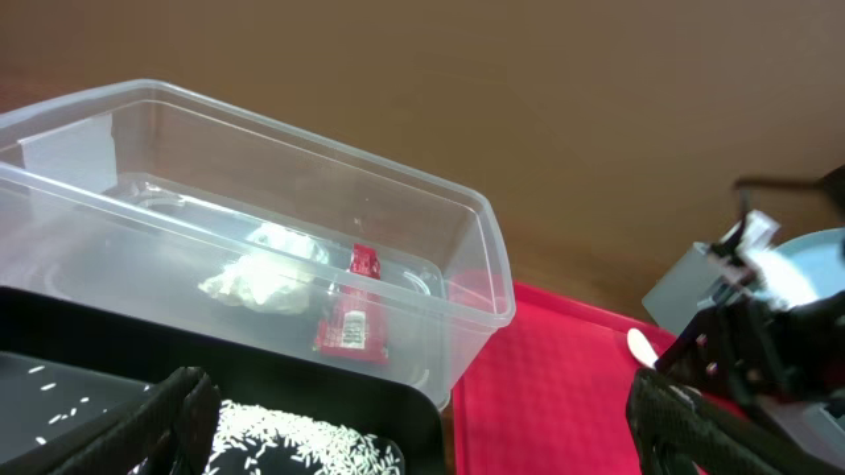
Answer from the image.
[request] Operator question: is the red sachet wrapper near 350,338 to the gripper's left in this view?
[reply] yes
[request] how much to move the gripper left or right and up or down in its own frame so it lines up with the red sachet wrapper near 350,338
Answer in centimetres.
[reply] 4.4 to the left, then 9.7 down
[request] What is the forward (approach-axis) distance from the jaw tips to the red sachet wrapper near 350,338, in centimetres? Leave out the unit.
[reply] 13.7
